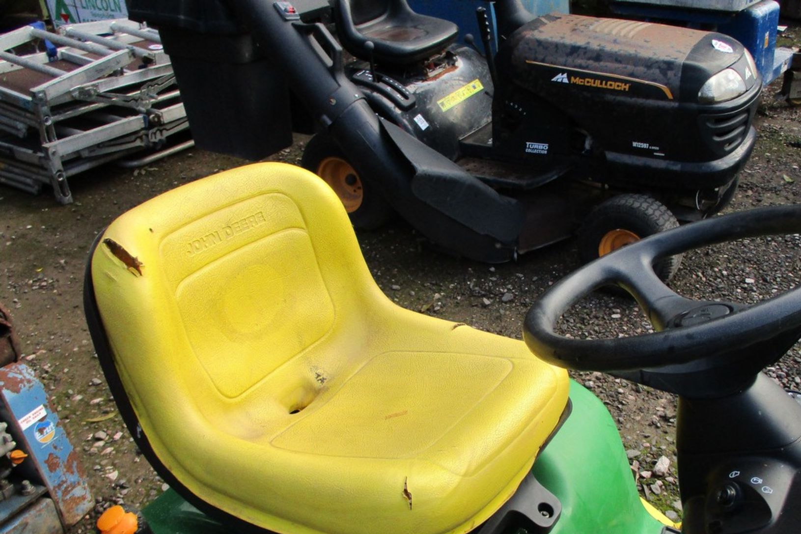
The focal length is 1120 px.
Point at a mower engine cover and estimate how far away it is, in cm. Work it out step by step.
Pixel: (638, 83)
Opposite edges: (503, 49), (754, 111)
Span in pixels = √((754 − 503)² + (111 − 49)²) = 259 px
Actual span ≈ 57.4 cm
Depth = focal length × actual span ÷ span in pixels = 1120 × 57.4 ÷ 259 = 248.2 cm
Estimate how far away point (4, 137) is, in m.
3.292
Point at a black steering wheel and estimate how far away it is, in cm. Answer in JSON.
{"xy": [703, 316], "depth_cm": 110.2}
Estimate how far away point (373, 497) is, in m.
1.199
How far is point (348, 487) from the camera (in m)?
1.212
